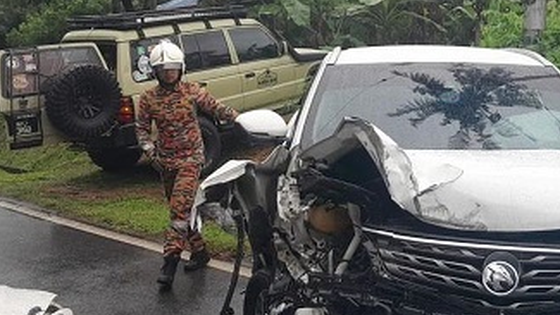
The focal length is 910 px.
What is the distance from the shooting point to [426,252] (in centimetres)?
300

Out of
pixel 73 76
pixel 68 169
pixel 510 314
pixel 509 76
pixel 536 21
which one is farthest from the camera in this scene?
pixel 68 169

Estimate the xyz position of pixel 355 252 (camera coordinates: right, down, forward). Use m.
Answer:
(0.28, 0.35, 3.33)

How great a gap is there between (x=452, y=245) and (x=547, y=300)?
1.13 feet

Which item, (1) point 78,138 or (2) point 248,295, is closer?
(2) point 248,295

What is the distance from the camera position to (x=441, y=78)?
4.55 meters

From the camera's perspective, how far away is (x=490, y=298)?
288 centimetres

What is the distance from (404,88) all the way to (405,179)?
5.00ft

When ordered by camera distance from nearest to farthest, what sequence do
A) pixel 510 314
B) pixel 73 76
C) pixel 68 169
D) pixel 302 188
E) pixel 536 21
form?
pixel 510 314 < pixel 302 188 < pixel 536 21 < pixel 73 76 < pixel 68 169

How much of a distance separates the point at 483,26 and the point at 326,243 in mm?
8594

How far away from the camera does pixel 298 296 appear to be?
3373 millimetres

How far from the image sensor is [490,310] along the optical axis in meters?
2.88

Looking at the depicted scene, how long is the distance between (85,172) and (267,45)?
3231mm

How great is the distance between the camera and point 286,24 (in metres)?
14.9

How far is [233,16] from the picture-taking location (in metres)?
12.6

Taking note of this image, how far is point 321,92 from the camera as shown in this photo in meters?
4.62

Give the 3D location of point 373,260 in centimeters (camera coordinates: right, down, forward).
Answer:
(32, 36, 314)

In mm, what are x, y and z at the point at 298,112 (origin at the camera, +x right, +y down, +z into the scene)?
(97, -229, 4638)

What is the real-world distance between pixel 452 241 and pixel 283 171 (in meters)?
1.08

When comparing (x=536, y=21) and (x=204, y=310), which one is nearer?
(x=204, y=310)

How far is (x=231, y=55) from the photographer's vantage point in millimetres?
12388

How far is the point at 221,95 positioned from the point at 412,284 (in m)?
9.24

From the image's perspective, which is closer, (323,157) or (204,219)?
(323,157)
